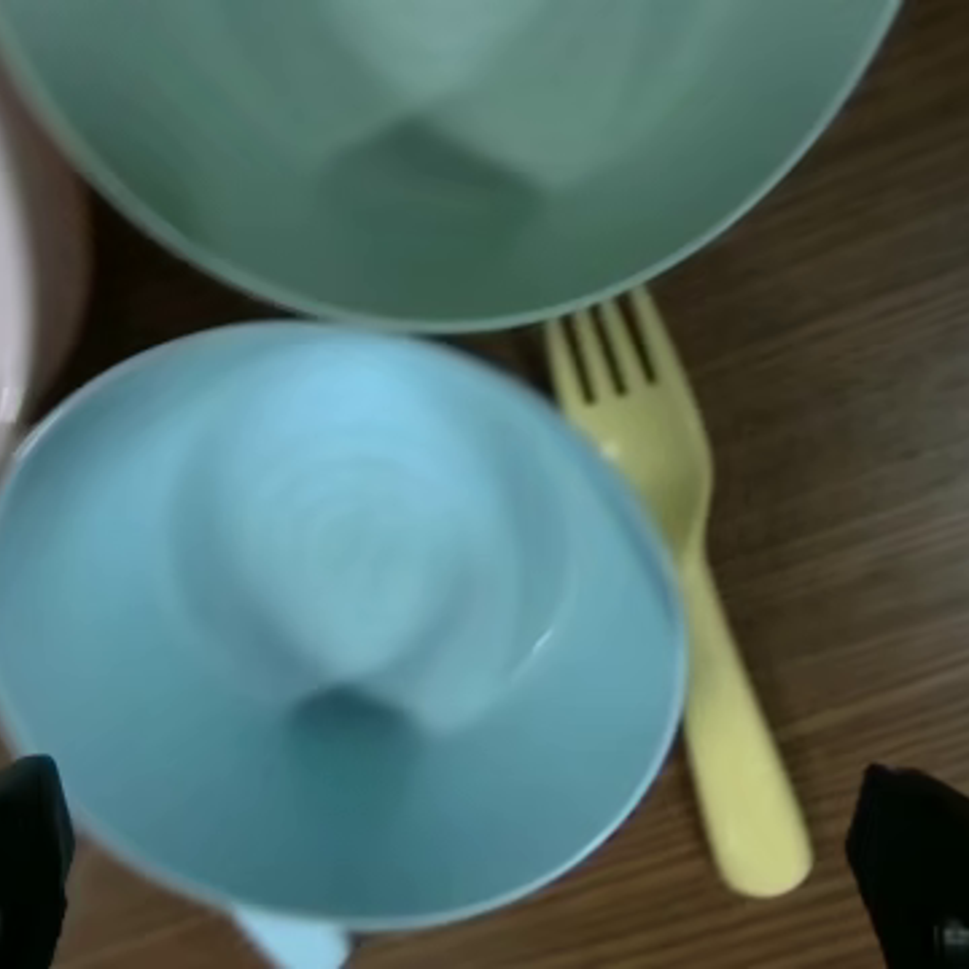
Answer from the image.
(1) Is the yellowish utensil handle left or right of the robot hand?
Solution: right
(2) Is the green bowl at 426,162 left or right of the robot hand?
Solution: left
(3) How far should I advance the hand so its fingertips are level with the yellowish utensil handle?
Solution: ~8.6cm
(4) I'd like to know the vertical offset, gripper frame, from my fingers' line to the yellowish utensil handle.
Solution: 9.2cm down
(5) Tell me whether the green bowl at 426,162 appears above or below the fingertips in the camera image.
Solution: above
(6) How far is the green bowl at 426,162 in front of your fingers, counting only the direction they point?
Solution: ~9.7cm
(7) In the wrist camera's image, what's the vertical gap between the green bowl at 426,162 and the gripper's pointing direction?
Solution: 5.8cm up
